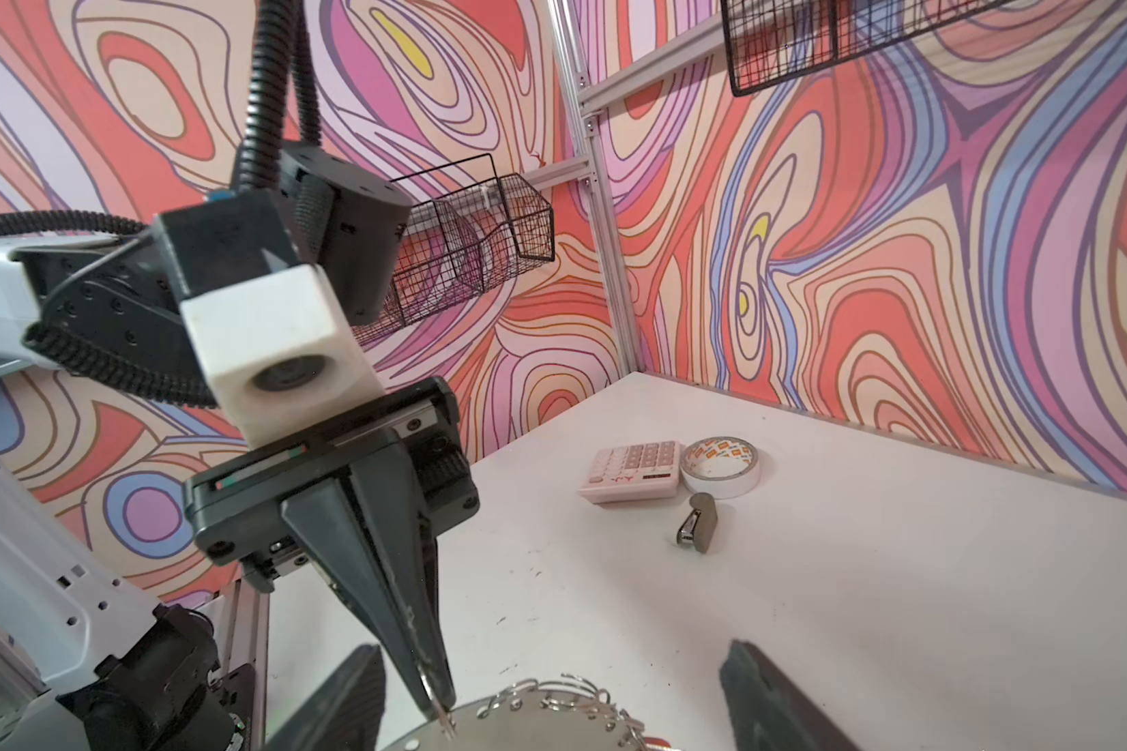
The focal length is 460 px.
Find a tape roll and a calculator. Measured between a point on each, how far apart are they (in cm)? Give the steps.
Tape roll: pixel (720, 464), depth ≈ 55.3 cm
Calculator: pixel (631, 471), depth ≈ 58.9 cm
Offset in the image plane ≈ 10.2 cm
Depth offset = 58.9 − 55.3 = 3.6 cm
Total distance = √(offset in the image plane² + depth offset²) = √(10.2² + 3.6²) = 10.8 cm
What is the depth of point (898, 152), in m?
0.467
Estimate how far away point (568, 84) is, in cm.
77.1
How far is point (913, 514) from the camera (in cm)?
43.7
